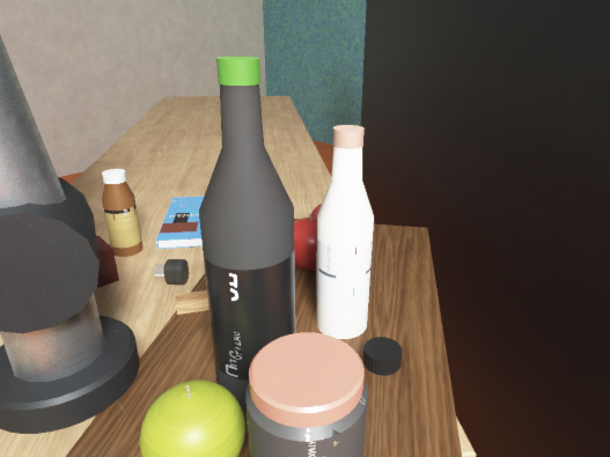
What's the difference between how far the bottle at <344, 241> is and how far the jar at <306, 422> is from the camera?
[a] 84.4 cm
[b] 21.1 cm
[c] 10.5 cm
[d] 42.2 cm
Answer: [b] 21.1 cm
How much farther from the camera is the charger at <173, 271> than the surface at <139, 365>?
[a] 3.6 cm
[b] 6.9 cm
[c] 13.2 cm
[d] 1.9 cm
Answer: [c] 13.2 cm
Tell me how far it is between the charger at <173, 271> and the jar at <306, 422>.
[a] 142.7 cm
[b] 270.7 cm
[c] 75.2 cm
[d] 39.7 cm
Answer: [d] 39.7 cm
